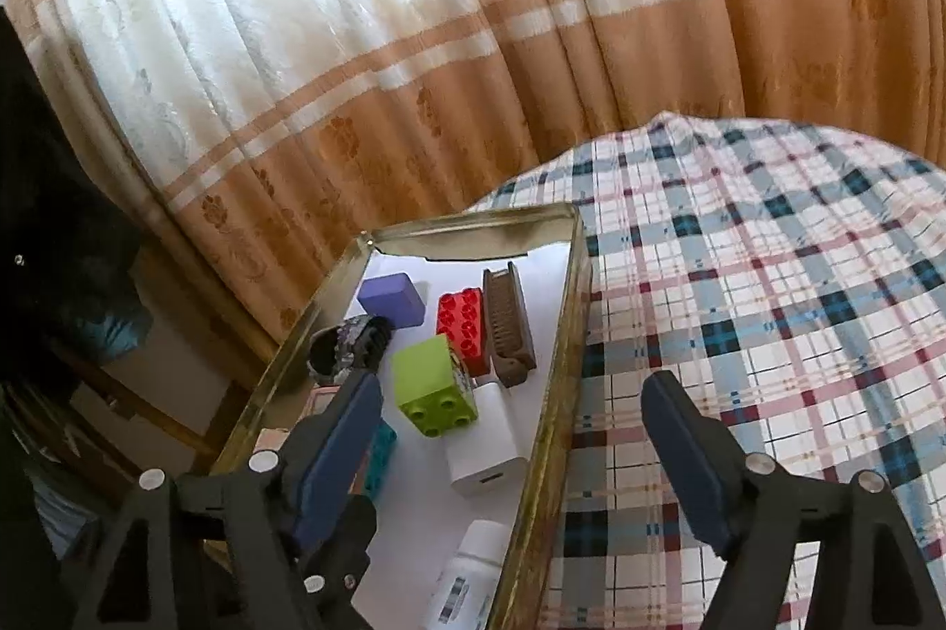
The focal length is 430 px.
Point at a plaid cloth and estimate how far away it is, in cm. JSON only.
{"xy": [828, 293], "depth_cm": 21.2}
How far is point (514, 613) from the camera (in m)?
0.12
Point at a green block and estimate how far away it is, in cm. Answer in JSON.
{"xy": [433, 386], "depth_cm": 19.4}
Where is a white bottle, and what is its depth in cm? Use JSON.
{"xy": [456, 617], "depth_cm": 11.5}
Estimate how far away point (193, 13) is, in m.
0.50
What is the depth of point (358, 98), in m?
0.66
